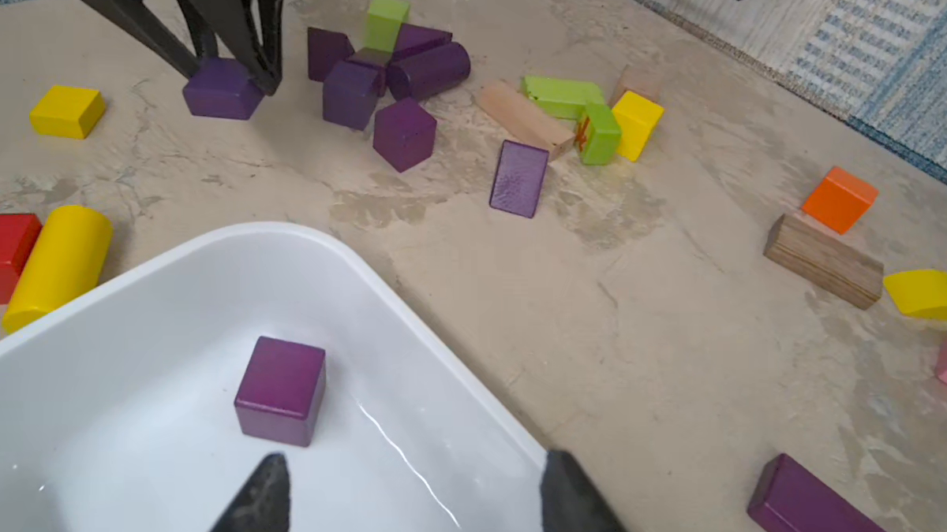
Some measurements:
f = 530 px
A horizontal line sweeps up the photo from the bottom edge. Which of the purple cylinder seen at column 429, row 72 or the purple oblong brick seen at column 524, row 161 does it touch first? The purple oblong brick
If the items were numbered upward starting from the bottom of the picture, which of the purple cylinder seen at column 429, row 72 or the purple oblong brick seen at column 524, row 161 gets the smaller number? The purple oblong brick
